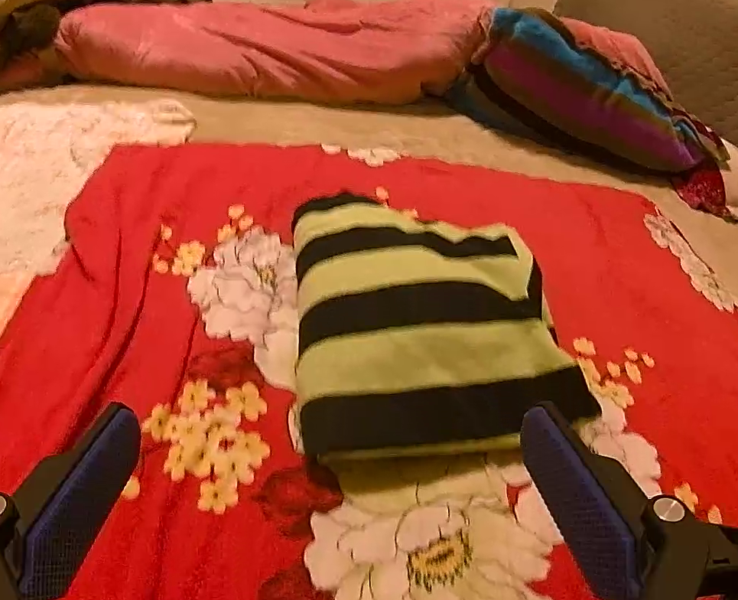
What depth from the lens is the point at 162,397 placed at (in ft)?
0.993

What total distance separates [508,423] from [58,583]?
28.4 centimetres

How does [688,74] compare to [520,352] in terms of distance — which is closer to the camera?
[520,352]

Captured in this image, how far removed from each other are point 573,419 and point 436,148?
0.554 m

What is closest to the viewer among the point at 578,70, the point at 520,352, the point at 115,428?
the point at 115,428

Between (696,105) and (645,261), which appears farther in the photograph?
(696,105)

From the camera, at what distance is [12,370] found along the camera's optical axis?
0.280m

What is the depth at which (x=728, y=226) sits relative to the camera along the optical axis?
2.603 ft

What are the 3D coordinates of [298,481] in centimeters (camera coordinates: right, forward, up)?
(-4.3, 28.0, -11.5)

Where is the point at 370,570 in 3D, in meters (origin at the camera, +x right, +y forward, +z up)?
(0.004, 0.240, -0.156)

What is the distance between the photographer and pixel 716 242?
0.703 meters

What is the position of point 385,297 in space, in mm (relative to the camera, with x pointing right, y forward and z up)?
(11, 337, 2)

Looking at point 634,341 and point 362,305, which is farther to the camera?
point 634,341

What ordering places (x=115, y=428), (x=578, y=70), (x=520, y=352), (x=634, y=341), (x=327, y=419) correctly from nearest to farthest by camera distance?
(x=115, y=428) < (x=327, y=419) < (x=520, y=352) < (x=634, y=341) < (x=578, y=70)

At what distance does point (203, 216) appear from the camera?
1.557 ft

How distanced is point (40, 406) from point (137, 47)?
807mm

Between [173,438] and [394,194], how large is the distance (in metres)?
0.392

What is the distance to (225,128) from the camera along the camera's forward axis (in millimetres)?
696

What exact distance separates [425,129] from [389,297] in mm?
574

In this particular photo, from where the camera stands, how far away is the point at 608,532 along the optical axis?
2.78 inches

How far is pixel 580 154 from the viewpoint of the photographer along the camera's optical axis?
2.825ft

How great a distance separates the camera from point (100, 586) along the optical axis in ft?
0.636

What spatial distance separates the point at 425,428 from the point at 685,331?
0.382 meters
